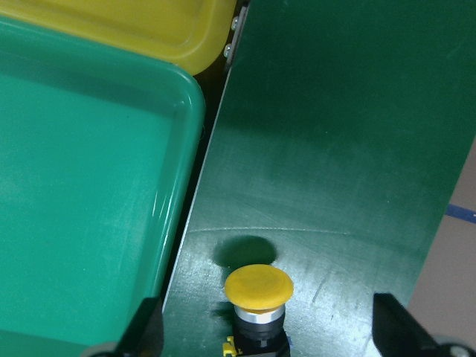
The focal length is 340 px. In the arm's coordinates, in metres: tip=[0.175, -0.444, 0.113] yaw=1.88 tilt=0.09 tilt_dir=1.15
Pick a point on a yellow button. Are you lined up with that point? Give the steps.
Yellow button: pixel (256, 286)
Going straight down, the gripper lands at: (254, 265)
Error right in the picture ≈ -0.001 m
Error up in the picture ≈ -0.008 m
Picture right, in the arm's axes = (cos(yaw), sin(yaw)) = (cos(1.88), sin(1.88)) = (-0.304, 0.953)
Picture up, in the arm's axes = (-sin(yaw), cos(yaw)) = (-0.953, -0.304)
Move = error right * picture right + error up * picture up = -0.001 * (-0.304, 0.953) + (-0.008) * (-0.953, -0.304) = (0.008, 0.001) m
New position = tip + move = (0.175, -0.444) + (0.008, 0.001) = (0.183, -0.443) m
Length of the move = sqrt(0.008^2 + 0.001^2) = 0.008 m
Lined up (within 0.02 m)? 0.008 < 0.02, so yes
